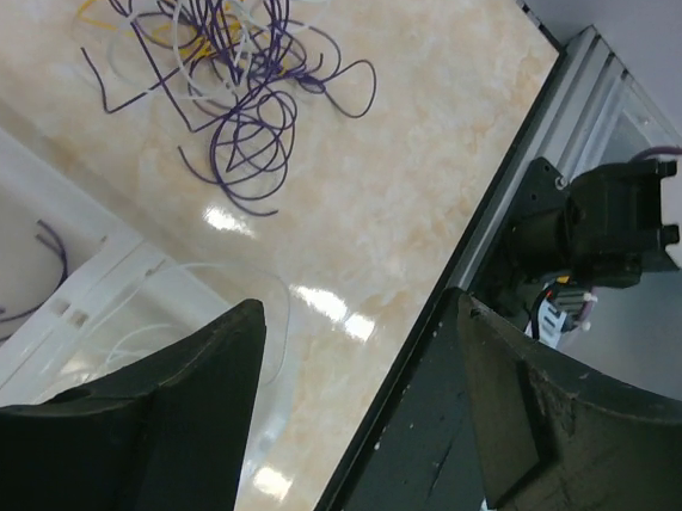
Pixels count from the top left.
<question>Calculate the distance from the surface at (582, 410) to the surface at (174, 92).
1. 0.33m
2. 0.72m
3. 1.56m</question>
<answer>1</answer>
<question>How much greater is the camera distance to the surface at (517, 131) than to the surface at (582, 410)?
1. 0.08m
2. 0.14m
3. 0.24m
4. 0.42m</question>
<answer>4</answer>
<question>What's the distance from my viewpoint to the surface at (66, 4)?
1. 0.31m
2. 0.60m
3. 1.19m
4. 2.33m</question>
<answer>1</answer>
<question>Determine whether the surface at (174, 92) or the surface at (44, 233) is closer to the camera.
1. the surface at (44, 233)
2. the surface at (174, 92)</question>
<answer>1</answer>
<question>Which is farther out, the surface at (40, 300) or the surface at (582, 414)?
1. the surface at (582, 414)
2. the surface at (40, 300)</question>
<answer>2</answer>
<question>Straight-line distance, the surface at (582, 414) to the surface at (66, 4)?
1. 0.76m
2. 0.18m
3. 0.37m</question>
<answer>3</answer>
<question>Estimate how far the surface at (44, 233) lies from the surface at (40, 300) in the physical scene.
1. 0.02m
2. 0.01m
3. 0.04m</question>
<answer>3</answer>
